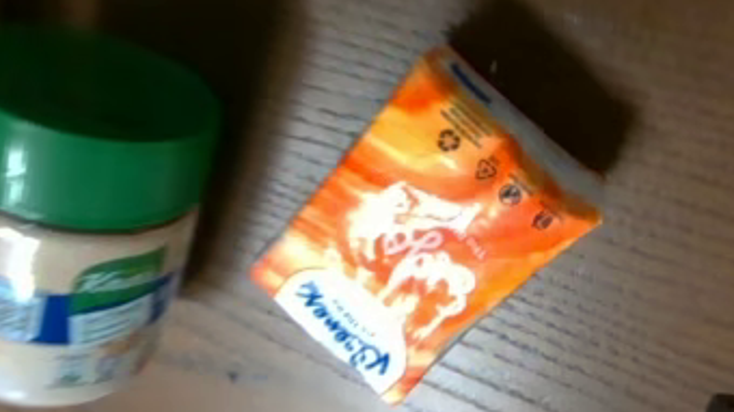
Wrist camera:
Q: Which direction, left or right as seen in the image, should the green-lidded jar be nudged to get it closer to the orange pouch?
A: right
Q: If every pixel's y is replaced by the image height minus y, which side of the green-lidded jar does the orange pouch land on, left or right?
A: right
